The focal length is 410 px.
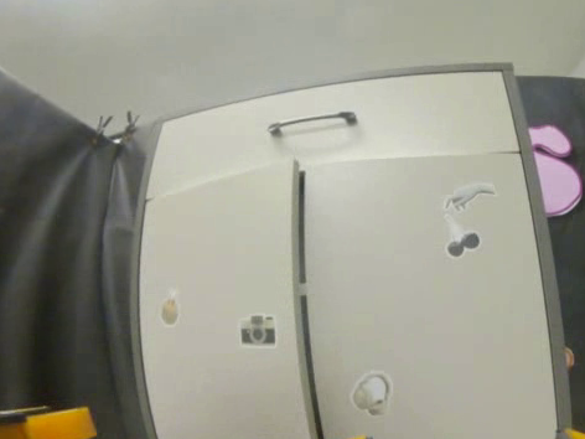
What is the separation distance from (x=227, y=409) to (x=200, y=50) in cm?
221.1

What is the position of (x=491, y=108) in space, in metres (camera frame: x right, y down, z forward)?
(0.253, -0.180, 0.477)

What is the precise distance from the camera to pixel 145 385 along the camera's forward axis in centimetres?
46.5

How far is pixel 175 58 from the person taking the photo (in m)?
2.127

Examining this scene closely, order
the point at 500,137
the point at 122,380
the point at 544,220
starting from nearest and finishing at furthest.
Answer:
the point at 544,220 → the point at 500,137 → the point at 122,380

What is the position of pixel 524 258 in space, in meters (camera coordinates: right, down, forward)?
(0.252, 0.045, 0.380)

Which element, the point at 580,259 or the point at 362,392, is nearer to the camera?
the point at 362,392

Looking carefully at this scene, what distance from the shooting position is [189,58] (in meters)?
2.151

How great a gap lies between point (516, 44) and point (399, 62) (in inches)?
28.88

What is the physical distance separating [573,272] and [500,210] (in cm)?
42.0

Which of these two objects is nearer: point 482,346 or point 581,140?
point 482,346

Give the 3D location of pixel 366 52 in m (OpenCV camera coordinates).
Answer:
(0.355, -1.169, 2.271)

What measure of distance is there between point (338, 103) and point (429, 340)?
38.2 cm

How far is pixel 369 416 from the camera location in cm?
37.2

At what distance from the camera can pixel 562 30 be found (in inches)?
68.87

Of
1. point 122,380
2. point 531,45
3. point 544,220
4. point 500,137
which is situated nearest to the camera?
point 544,220

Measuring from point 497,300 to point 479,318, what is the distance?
3.0cm

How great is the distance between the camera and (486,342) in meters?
0.364

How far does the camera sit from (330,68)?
7.702ft

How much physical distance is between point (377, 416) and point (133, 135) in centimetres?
107.9

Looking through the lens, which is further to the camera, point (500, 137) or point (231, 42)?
point (231, 42)

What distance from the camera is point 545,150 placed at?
0.741 meters

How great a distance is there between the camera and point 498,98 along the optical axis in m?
0.482
